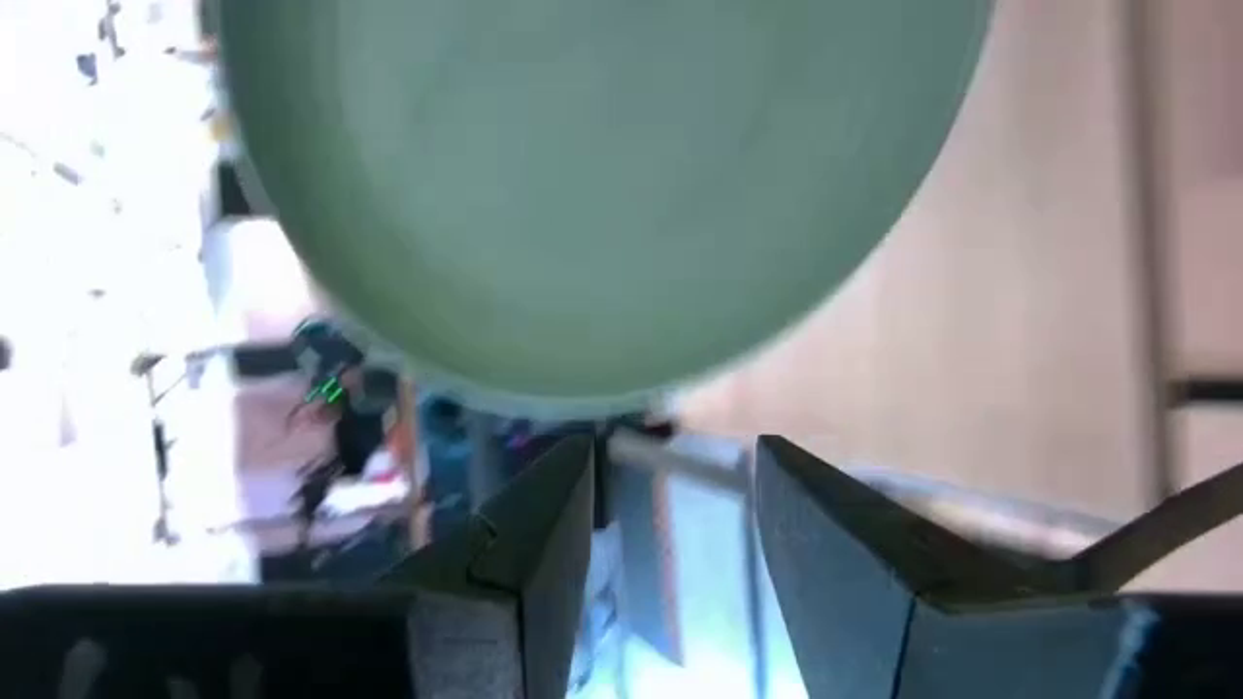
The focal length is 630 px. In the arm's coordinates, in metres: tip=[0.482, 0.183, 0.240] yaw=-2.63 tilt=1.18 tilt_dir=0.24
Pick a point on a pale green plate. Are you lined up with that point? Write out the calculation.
Pale green plate: pixel (585, 183)
Going straight down, the gripper lands at: (1039, 419)
Offset right in the image ~ -0.074 m
Offset up in the image ~ 0.060 m
Image right, in the arm's axes = (cos(yaw), sin(yaw)) = (cos(-2.63), sin(-2.63)) = (-0.872, -0.490)
Image up, in the arm's axes = (-sin(yaw), cos(yaw)) = (0.490, -0.872)
Move = offset right * image right + offset up * image up = -0.074 * (-0.872, -0.490) + 0.060 * (0.490, -0.872) = (0.094, -0.016) m
New position = tip + move = (0.482, 0.183) + (0.094, -0.016) = (0.576, 0.167) m
Length of the move = sqrt(0.094**2 + (-0.016)**2) = 0.095 m
Lined up (within 0.02 m)? 0.095 >= 0.02, so no
